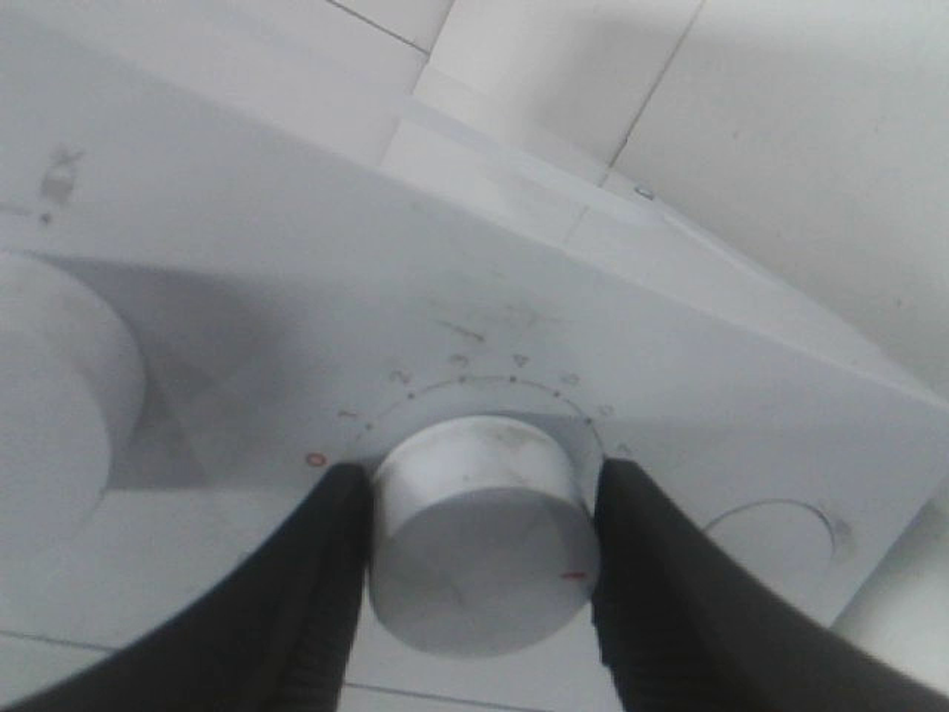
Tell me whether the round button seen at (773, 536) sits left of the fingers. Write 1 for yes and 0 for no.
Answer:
0
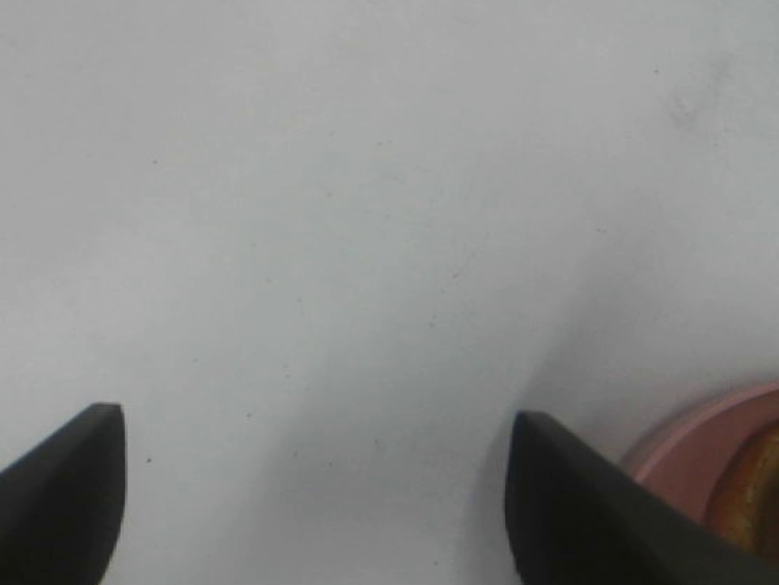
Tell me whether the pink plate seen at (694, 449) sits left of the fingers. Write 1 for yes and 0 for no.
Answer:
0
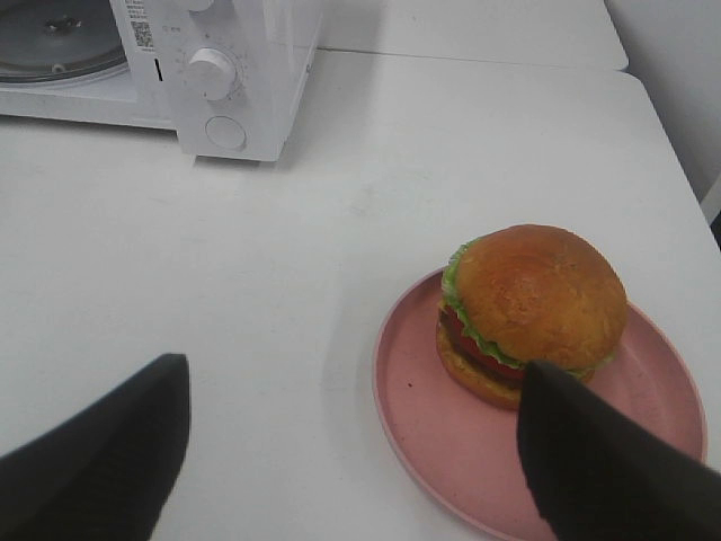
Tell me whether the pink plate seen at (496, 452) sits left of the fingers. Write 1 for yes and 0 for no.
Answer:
0
